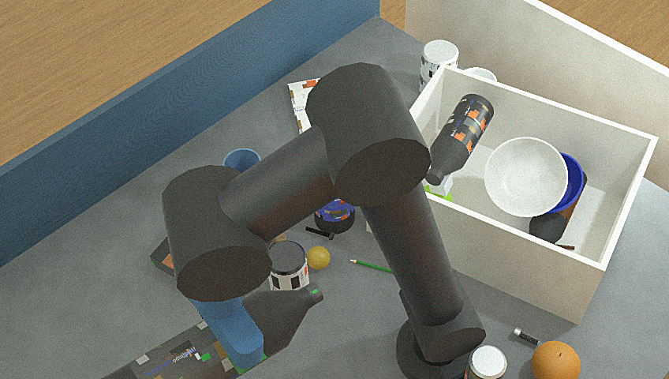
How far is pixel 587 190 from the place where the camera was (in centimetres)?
137.4

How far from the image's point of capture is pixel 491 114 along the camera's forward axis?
1.315 m

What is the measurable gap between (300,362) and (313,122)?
583 millimetres

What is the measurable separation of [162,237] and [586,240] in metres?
0.773

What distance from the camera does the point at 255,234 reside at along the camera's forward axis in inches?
28.23

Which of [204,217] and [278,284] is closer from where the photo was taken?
[204,217]

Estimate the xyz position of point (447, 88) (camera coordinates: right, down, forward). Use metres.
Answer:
(0.216, -0.192, 1.388)

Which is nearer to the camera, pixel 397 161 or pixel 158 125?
pixel 397 161

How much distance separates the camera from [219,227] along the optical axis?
2.297 ft

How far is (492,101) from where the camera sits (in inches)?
53.23

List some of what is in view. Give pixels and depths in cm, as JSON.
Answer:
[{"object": "ball", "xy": [318, 257], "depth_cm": 126.1}, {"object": "bottle", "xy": [458, 136], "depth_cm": 125.6}, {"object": "bowl", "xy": [525, 177], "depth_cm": 127.4}, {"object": "can", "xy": [288, 266], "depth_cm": 115.4}]

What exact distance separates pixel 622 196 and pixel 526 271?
315mm

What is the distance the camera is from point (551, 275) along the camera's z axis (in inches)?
45.19

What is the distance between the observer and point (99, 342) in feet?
4.000

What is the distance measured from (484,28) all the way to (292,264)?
815 millimetres

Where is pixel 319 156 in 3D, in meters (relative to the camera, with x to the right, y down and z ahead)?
(-0.014, -0.031, 0.690)

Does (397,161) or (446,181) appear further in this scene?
(446,181)

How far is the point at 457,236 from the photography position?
1.204 m
